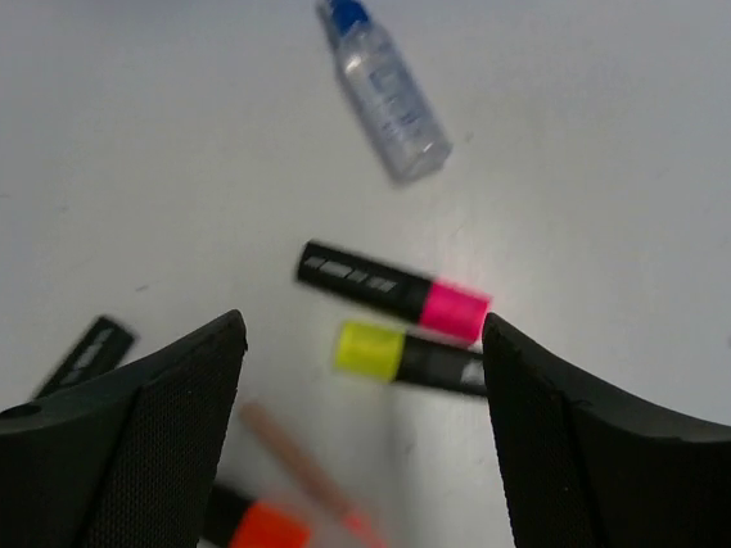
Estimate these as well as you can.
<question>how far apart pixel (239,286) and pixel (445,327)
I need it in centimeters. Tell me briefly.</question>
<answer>A string stretched from pixel (239,286) to pixel (445,327) would measure 11.6cm.</answer>
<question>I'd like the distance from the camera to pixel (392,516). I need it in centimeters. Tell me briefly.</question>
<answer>In camera coordinates, pixel (392,516) has a depth of 25.8cm.</answer>
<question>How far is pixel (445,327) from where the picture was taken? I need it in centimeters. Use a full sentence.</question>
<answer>As far as I can tell, pixel (445,327) is 26.7cm from the camera.</answer>
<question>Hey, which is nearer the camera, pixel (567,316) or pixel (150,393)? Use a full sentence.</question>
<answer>In the depth comparison of pixel (567,316) and pixel (150,393), the closer one is pixel (150,393).</answer>
